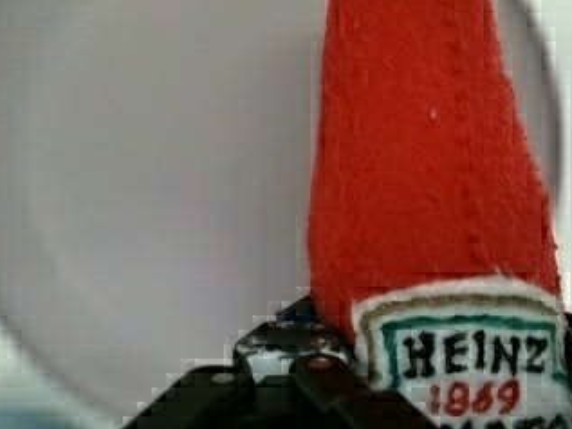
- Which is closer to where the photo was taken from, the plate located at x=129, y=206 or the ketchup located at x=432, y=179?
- The ketchup
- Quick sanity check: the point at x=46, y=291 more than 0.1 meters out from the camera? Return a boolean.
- True
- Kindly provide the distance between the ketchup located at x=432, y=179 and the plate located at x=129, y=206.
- 13.3 centimeters
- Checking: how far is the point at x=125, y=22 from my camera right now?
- 21.9 centimeters
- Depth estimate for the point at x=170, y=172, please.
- 22.0 centimeters
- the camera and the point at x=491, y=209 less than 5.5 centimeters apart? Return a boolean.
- False
